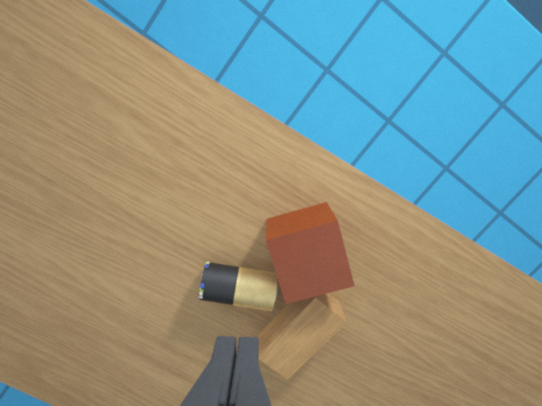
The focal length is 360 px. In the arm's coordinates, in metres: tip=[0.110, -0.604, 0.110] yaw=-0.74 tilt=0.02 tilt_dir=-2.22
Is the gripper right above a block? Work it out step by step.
Block: at (308, 252)
Going straight down, the gripper lands at: (254, 237)
Error right in the image ≈ 0.034 m
Error up in the image ≈ 0.008 m (measured in the arm's xy plane; from this camera angle, the point appears below the landing spot)
Image right, in the arm's axes = (cos(yaw), sin(yaw)) = (cos(-0.74), sin(-0.74)) = (0.738, -0.674)
Image up, in the arm's axes = (-sin(yaw), cos(yaw)) = (0.674, 0.738)
Move = error right × image right + error up × image up = 0.034 × (0.738, -0.674) + 0.008 × (0.674, 0.738) = (0.030, -0.017) m
Target = tip + move = (0.110, -0.604) + (0.030, -0.017) = (0.140, -0.621) m
Distance to move = √(0.030² + (-0.017)²) = 0.034 m
Lined up (within 0.02 m)? 0.034 ≥ 0.02, so no
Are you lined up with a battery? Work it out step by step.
Battery: at (239, 286)
Going straight down, the gripper lands at: (254, 237)
Error right in the image ≈ -0.008 m
Error up in the image ≈ -0.025 m
Image right, in the arm's axes = (cos(yaw), sin(yaw)) = (cos(-0.74), sin(-0.74)) = (0.738, -0.674)
Image up, in the arm's axes = (-sin(yaw), cos(yaw)) = (0.674, 0.738)
Move = error right × image right + error up × image up = -0.008 × (0.738, -0.674) + (-0.025) × (0.674, 0.738) = (-0.023, -0.013) m
Target = tip + move = (0.110, -0.604) + (-0.023, -0.013) = (0.087, -0.617) m
Distance to move = √((-0.023)² + (-0.013)²) = 0.026 m
Lined up (within 0.02 m)? 0.026 ≥ 0.02, so no
